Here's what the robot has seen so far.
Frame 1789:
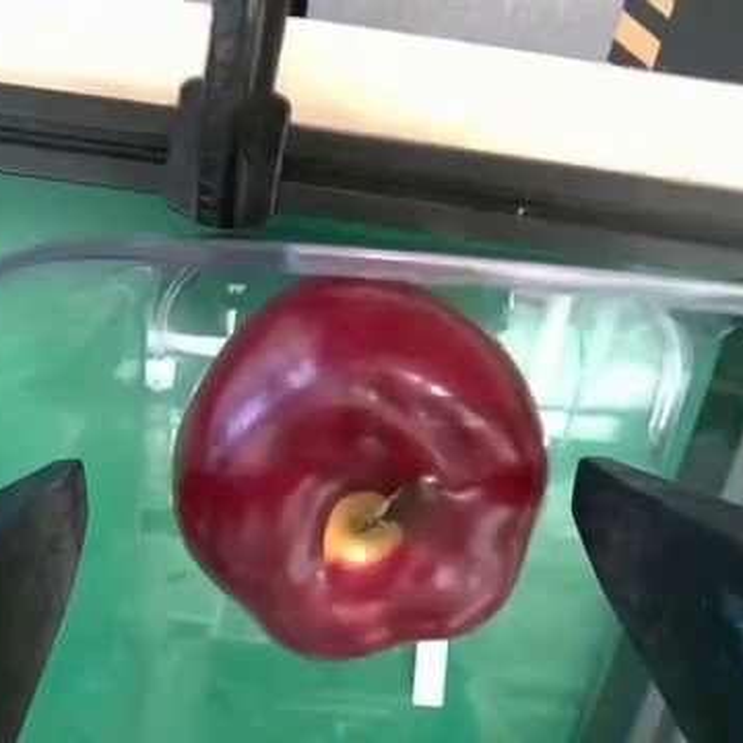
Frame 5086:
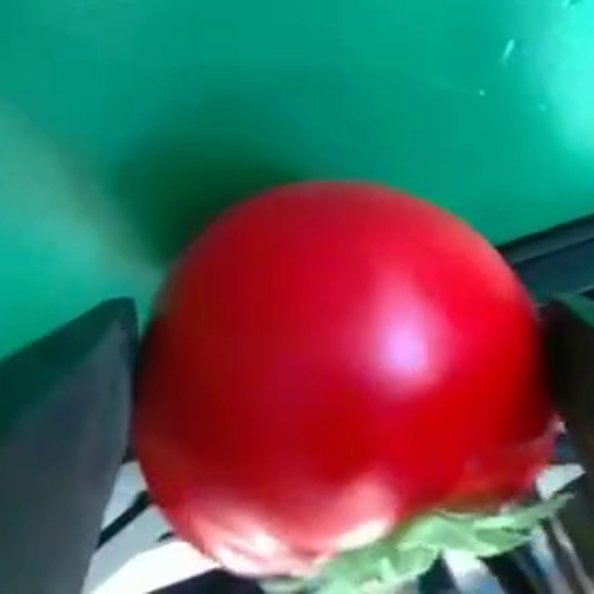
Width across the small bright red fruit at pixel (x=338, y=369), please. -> approximately 6.0 cm
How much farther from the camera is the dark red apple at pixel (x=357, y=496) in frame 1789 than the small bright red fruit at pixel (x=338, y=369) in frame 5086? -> 2.5 cm
